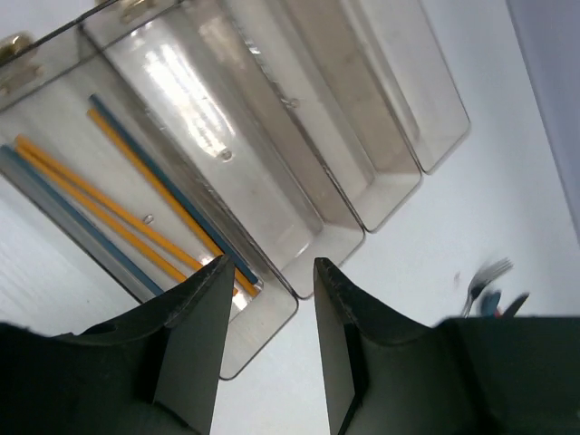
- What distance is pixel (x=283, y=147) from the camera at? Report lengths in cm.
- It's roughly 31.0 centimeters from the lens.
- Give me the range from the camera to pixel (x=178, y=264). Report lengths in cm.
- 27.8 centimeters, roughly.
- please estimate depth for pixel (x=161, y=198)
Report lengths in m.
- Around 0.268 meters.
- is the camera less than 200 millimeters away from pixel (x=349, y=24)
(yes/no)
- No
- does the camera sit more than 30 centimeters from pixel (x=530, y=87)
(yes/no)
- Yes
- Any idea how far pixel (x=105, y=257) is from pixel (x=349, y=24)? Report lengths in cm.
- Just about 29.2 centimeters.
